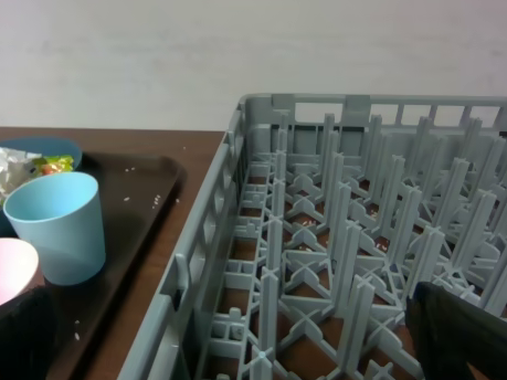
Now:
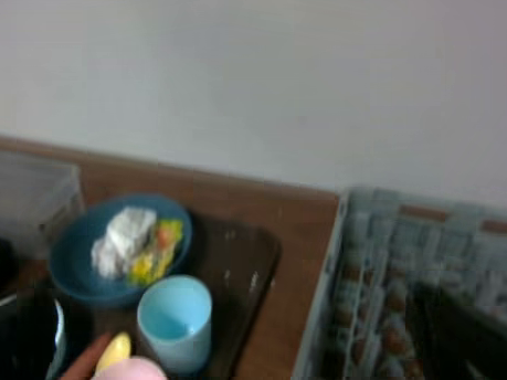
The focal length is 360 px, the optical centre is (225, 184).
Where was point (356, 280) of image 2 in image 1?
[263, 183]
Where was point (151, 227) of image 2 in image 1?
[34, 160]
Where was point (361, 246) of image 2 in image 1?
[265, 159]
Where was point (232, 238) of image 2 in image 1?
[132, 171]
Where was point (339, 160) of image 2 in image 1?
[238, 93]
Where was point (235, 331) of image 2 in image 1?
[135, 242]
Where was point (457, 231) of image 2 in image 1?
[351, 126]
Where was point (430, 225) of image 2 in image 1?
[326, 125]
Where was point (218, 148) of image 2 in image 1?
[114, 97]
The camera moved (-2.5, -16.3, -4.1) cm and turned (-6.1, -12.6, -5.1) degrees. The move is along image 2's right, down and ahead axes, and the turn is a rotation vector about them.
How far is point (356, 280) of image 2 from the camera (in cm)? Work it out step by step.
Match in image 1: (263, 183)
Lens distortion: small
Without the rotation = (263, 183) rotated by (6.1, 12.6, 5.1) degrees = (348, 151)
Parallax in y = 151 − 280 = -129 px
Pixels from centre = 151 − 184 = -33 px
Depth = (focal length × move down − pixels from centre × move ahead) / parallax = (360 × (-16.3) − (-33) × (-4.1)) / (-129) = (-5868 − 135.3) / (-129) = -6003.3 / (-129) = 46.5 cm
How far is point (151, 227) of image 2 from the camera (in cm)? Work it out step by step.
Match in image 1: (34, 160)
Lens distortion: small
Without the rotation = (34, 160) rotated by (6.1, 12.6, 5.1) degrees = (128, 112)
Parallax in y = 112 − 227 = -115 px
Pixels from centre = 112 − 184 = -72 px
Depth = (focal length × move down − pixels from centre × move ahead) / parallax = (360 × (-16.3) − (-72) × (-4.1)) / (-115) = (-5868 − 295.2) / (-115) = -6163.2 / (-115) = 53.6 cm
